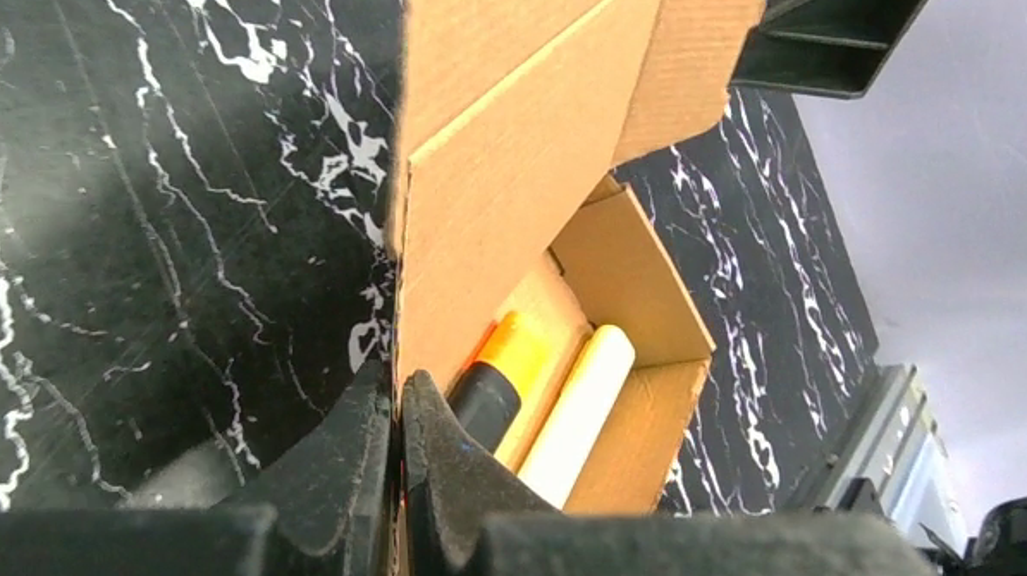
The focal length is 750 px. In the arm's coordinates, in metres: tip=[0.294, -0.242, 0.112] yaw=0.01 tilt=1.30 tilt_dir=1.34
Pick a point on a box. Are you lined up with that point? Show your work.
Box: at (520, 245)
Spot straight below the gripper: (185, 435)
Offset right in the image ≈ 0.047 m
Offset up in the image ≈ 0.045 m
Image right, in the arm's axes = (cos(yaw), sin(yaw)) = (cos(0.01), sin(0.01)) = (1.000, 0.010)
Image up, in the arm's axes = (-sin(yaw), cos(yaw)) = (-0.010, 1.000)
Move = offset right * image right + offset up * image up = 0.047 * (1.000, 0.010) + 0.045 * (-0.010, 1.000) = (0.047, 0.045) m
Target = tip + move = (0.294, -0.242) + (0.047, 0.045) = (0.341, -0.197) m
Length of the move = sqrt(0.047^2 + 0.045^2) = 0.065 m
Lined up (within 0.02 m)? 0.065 >= 0.02, so no
